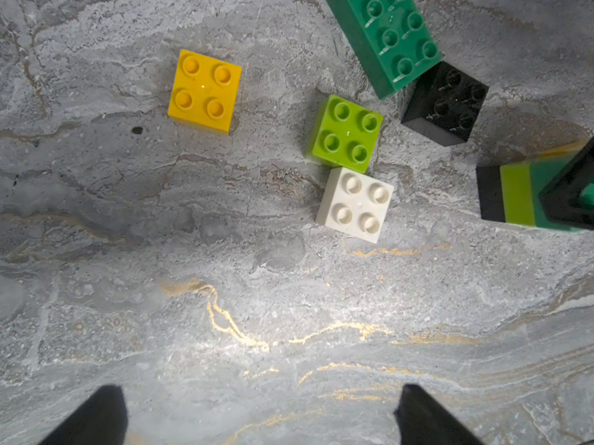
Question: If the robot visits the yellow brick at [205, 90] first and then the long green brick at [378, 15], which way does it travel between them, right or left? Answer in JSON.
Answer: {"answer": "right"}

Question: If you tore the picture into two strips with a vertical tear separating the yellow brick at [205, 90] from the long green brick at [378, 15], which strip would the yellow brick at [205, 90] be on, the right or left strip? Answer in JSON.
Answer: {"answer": "left"}

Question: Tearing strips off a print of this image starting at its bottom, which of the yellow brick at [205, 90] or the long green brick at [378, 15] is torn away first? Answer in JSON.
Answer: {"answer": "the yellow brick"}

